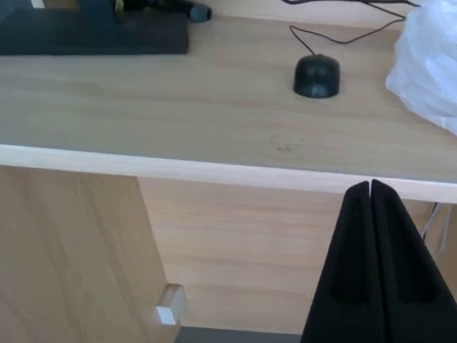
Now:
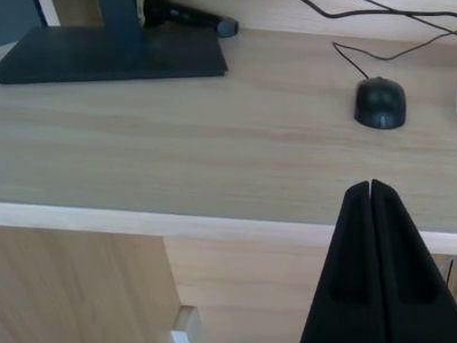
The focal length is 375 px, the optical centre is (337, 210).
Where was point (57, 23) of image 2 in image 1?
[42, 5]
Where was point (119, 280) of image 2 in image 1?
[102, 251]
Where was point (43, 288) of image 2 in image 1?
[27, 249]
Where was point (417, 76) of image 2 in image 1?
[368, 57]
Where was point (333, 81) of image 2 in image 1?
[284, 60]
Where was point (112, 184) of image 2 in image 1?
[63, 133]
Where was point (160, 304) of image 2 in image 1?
[145, 279]
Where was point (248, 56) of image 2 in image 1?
[215, 39]
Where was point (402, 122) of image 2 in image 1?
[335, 93]
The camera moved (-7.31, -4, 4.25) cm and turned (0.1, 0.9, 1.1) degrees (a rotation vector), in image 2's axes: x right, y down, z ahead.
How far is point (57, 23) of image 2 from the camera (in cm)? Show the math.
Same point in image 1: (42, 5)
Lens distortion: small
With the camera's turn undone = (42, 5) rotated by (-0.1, -0.9, -1.1) degrees = (29, 9)
Disparity in x = 29 - 57 = -28 px
Pixels from centre = 29 - 337 = -308 px
Depth = (focal length * move right - pixels from centre * move ahead) / disparity = (375 * (-7.31) - (-308) * 4.25) / (-28) = (-2741.25 - (-1309)) / (-28) = -1432.25 / (-28) = 51.2 cm
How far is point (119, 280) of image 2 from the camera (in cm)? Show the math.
Same point in image 1: (102, 251)
Lens distortion: small
With the camera's turn undone = (102, 251) rotated by (-0.1, -0.9, -1.1) degrees = (95, 257)
Disparity in x = 95 - 119 = -24 px
Pixels from centre = 95 - 337 = -242 px
Depth = (focal length * move right - pixels from centre * move ahead) / disparity = (375 * (-7.31) - (-242) * 4.25) / (-24) = (-2741.25 - (-1028.5)) / (-24) = -1712.75 / (-24) = 71.4 cm
